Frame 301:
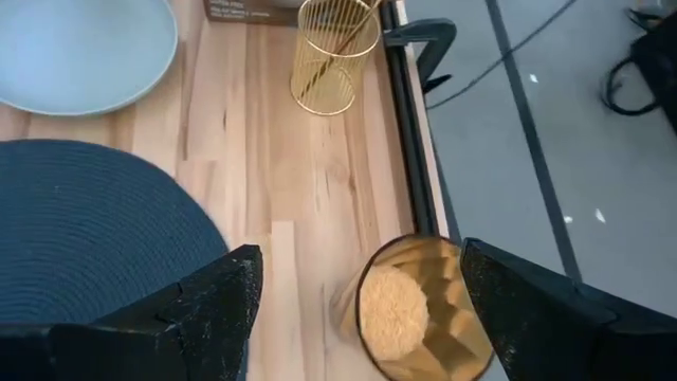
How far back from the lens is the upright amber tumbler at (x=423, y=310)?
The upright amber tumbler at (x=423, y=310) sits 27.1 cm from the camera.
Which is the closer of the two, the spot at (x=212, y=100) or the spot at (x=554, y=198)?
Between the spot at (x=212, y=100) and the spot at (x=554, y=198), the one that comes first in depth is the spot at (x=212, y=100).
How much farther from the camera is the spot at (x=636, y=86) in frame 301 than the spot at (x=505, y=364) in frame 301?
Taking the spot at (x=505, y=364) in frame 301 as the reference, the spot at (x=636, y=86) in frame 301 is farther away by 169.0 cm.
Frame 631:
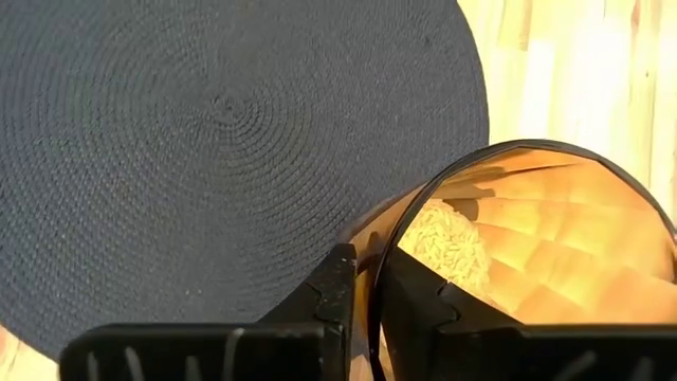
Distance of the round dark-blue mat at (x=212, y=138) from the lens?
The picture puts the round dark-blue mat at (x=212, y=138) at a depth of 23.3 cm.
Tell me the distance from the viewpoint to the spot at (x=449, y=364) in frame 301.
Seen from the camera, the spot at (x=449, y=364) in frame 301 lies at a depth of 22.2 cm.
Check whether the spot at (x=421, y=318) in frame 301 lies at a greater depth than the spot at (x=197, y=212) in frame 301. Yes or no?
No.
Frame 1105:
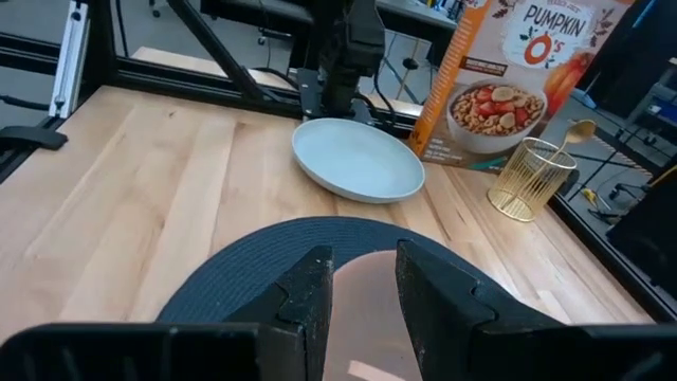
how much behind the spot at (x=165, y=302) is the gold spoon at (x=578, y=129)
The camera's distance to the gold spoon at (x=578, y=129) is greater than its distance to the spot at (x=165, y=302) by 22.8 cm.
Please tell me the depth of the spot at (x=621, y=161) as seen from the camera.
The distance from the camera to the spot at (x=621, y=161) is 354.0 cm.
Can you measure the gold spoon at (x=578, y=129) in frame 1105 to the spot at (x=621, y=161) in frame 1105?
The spot at (x=621, y=161) in frame 1105 lies at a distance from the gold spoon at (x=578, y=129) in frame 1105 of about 403.1 cm.
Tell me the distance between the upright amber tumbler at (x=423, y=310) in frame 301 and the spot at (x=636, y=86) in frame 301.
The distance separating the upright amber tumbler at (x=423, y=310) in frame 301 and the spot at (x=636, y=86) in frame 301 is roughly 222.5 cm.
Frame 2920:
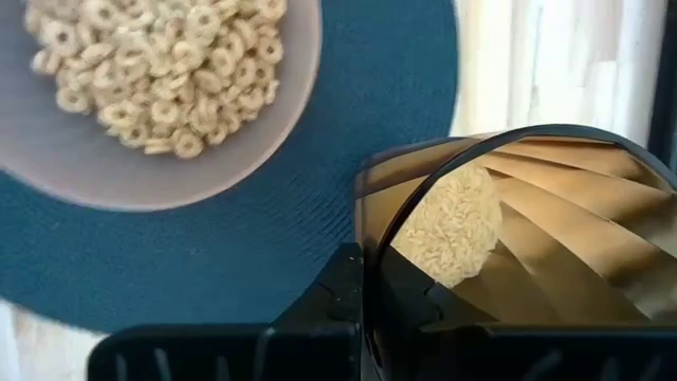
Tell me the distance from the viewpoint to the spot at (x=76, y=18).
The depth of the spot at (x=76, y=18) is 17.5 cm.
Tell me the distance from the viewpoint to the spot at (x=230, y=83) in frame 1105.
Along the camera's viewing axis, the spot at (x=230, y=83) in frame 1105 is 57.1 cm out.
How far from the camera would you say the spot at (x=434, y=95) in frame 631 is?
The range from the camera to the spot at (x=434, y=95) in frame 631 is 25.5 cm.
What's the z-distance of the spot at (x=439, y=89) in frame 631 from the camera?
The camera depth at the spot at (x=439, y=89) in frame 631 is 25.6 cm.
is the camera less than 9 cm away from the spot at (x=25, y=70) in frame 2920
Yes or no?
No.
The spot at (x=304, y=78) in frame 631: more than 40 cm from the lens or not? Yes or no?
No.
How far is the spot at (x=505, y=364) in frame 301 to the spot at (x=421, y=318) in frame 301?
Going straight from the spot at (x=505, y=364) in frame 301 to the spot at (x=421, y=318) in frame 301 covers 19.5 cm.
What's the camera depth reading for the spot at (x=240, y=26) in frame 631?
The spot at (x=240, y=26) in frame 631 has a depth from the camera of 24.2 cm.
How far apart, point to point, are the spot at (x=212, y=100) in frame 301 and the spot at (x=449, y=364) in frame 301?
The distance from the spot at (x=212, y=100) in frame 301 to the spot at (x=449, y=364) in frame 301 is 34.1 cm.
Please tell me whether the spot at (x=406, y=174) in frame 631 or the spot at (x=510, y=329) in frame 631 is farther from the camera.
Comparing the spot at (x=510, y=329) in frame 631 and the spot at (x=406, y=174) in frame 631, the more distant object is the spot at (x=406, y=174) in frame 631.
